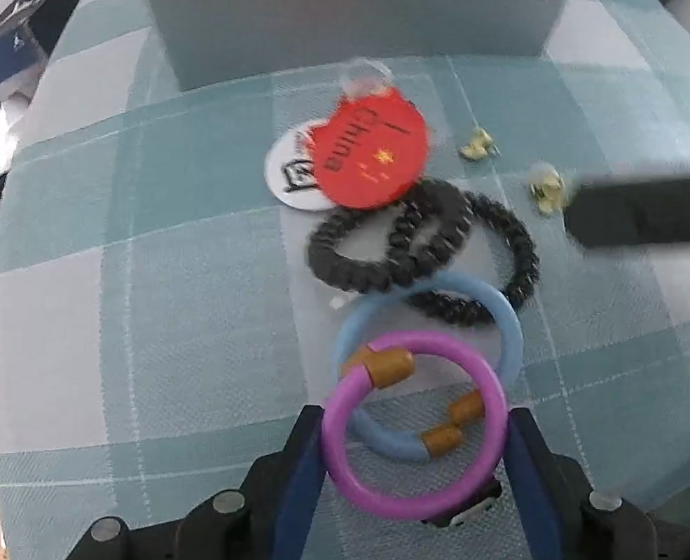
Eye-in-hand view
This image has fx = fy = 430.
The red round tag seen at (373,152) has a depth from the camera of 14cm.
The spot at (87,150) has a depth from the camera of 17cm.
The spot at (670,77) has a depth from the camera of 19cm.
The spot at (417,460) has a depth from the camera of 11cm.
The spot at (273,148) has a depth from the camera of 16cm.
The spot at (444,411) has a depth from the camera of 13cm.
